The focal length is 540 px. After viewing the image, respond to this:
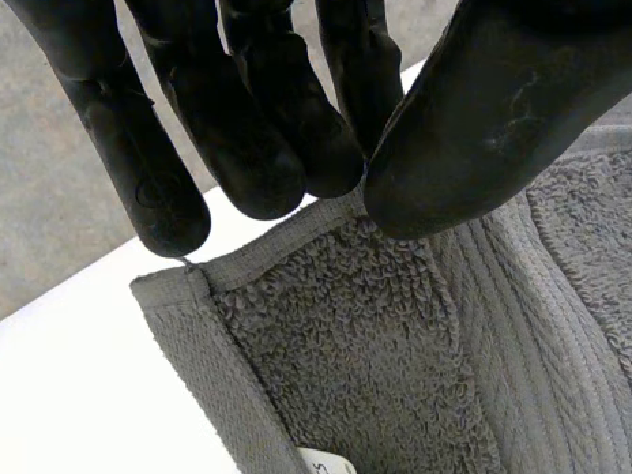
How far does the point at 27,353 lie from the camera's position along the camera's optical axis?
1.804 feet

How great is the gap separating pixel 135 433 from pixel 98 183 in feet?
1.231

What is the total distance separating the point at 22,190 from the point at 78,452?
0.366 m

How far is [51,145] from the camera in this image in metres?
0.630

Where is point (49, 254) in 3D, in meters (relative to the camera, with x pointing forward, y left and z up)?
(0.661, 0.326, -0.021)

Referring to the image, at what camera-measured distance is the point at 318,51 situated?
71.9 cm

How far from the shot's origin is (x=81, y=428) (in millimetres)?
408

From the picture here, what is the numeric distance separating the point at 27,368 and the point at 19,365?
2.0 cm

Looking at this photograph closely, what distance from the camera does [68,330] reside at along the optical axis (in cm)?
55.4

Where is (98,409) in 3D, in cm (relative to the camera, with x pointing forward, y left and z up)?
(42.0, 17.0, -13.5)

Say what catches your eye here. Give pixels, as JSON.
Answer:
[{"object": "towel", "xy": [439, 365]}]

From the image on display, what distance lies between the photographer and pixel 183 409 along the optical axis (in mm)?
381

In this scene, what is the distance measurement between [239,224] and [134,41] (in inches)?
9.95

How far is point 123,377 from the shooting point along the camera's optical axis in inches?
17.45

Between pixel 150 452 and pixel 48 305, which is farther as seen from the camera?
pixel 48 305

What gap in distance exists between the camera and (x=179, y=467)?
336 millimetres

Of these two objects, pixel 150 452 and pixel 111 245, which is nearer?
pixel 150 452
